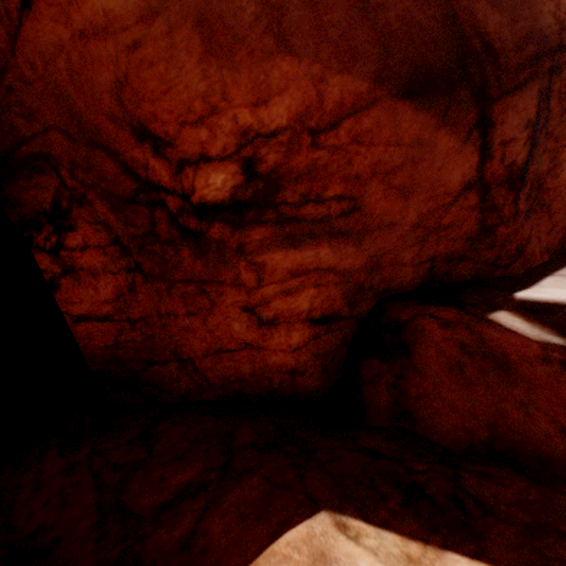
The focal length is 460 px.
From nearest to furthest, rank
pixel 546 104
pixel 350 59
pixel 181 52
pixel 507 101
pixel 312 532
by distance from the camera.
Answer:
pixel 312 532, pixel 181 52, pixel 350 59, pixel 507 101, pixel 546 104

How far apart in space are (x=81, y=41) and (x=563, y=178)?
7.27 m

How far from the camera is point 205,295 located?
6.24m

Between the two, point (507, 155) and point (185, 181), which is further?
point (507, 155)

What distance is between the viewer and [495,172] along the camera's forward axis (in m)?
6.59

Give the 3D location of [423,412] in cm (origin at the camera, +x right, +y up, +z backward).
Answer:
(174, -163, -599)

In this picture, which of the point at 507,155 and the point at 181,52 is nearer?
the point at 181,52

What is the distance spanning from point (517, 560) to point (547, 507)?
0.75 m

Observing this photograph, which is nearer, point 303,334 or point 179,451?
point 179,451

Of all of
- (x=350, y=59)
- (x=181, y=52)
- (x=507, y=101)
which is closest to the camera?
(x=181, y=52)

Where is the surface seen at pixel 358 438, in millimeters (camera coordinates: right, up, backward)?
(895, -1904, -5738)

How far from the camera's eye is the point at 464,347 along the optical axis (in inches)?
234

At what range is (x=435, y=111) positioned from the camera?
221 inches

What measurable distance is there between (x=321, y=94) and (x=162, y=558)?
5.03m

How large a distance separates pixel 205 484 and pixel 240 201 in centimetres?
328

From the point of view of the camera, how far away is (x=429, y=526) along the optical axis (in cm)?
454

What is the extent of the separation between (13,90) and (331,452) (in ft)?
19.3

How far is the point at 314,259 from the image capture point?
18.9 feet

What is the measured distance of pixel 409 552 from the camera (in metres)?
4.25

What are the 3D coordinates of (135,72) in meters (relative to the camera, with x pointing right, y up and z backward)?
(-1.59, 2.23, -4.80)

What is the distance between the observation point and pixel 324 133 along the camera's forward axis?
5.24 metres

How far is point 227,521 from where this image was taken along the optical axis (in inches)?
172

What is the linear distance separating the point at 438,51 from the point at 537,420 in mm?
4380
